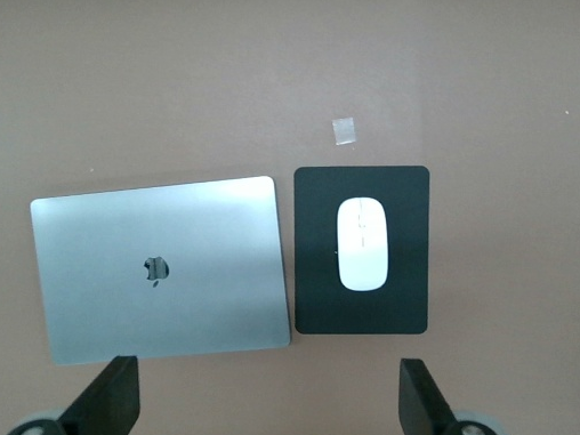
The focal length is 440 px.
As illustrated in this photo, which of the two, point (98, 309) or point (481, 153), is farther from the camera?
point (98, 309)

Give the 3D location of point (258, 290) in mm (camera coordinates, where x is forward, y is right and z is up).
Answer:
(546, -38, -89)

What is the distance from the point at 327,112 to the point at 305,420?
1.277 ft

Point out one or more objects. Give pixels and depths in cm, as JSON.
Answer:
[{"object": "arm bases", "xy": [101, 417], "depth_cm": 12.7}]

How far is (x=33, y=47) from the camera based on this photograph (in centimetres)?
53.7

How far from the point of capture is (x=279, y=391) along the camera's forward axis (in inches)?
22.42

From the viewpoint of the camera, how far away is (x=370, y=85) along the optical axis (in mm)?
521

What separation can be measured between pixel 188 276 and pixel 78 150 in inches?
8.23

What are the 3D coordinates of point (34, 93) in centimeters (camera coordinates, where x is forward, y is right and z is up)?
(54.3, -31.5, 15.4)

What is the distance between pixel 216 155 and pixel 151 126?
0.088 metres

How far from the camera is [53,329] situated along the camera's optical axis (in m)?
0.564

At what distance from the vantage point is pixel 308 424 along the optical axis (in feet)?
1.877

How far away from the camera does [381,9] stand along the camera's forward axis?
1.674 feet

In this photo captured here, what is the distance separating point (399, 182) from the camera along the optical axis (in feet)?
1.744

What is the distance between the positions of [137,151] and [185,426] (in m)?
0.357

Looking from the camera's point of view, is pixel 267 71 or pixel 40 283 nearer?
pixel 267 71

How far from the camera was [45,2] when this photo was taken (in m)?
0.530
